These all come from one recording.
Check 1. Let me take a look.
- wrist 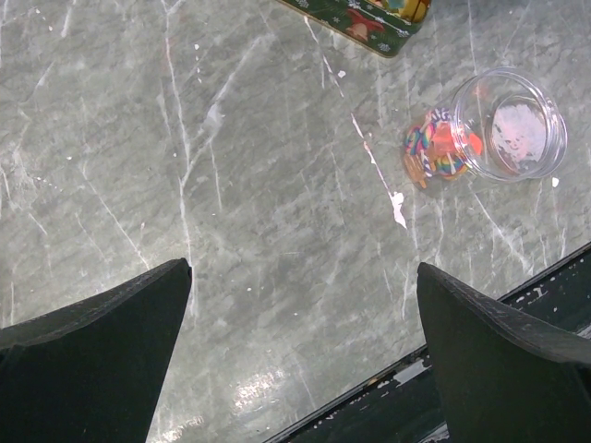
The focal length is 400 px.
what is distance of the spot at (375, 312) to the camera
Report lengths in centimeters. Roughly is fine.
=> around 35 cm
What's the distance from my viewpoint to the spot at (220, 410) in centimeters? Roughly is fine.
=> around 32 cm
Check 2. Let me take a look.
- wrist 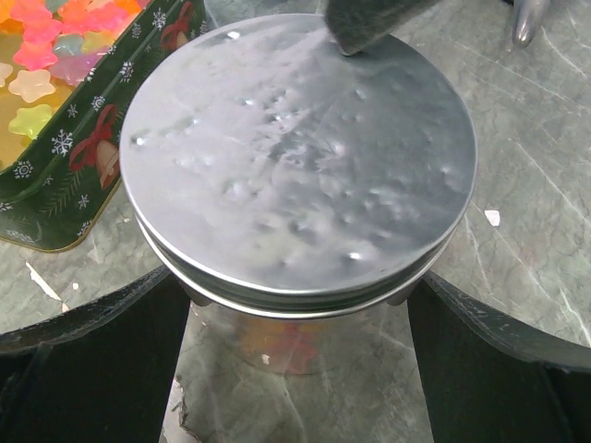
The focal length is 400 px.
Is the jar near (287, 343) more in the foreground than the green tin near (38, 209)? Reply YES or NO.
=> YES
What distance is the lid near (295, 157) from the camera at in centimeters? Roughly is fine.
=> around 9 cm
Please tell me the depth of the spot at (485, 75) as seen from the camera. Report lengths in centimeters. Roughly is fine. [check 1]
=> around 39 cm
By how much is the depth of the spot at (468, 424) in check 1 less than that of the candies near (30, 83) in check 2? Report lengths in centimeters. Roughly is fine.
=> 12 cm
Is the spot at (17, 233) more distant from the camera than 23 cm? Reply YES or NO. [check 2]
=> NO
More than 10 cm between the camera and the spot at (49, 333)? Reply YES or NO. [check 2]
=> NO
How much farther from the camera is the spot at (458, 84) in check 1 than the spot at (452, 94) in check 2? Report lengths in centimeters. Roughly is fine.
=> 28 cm
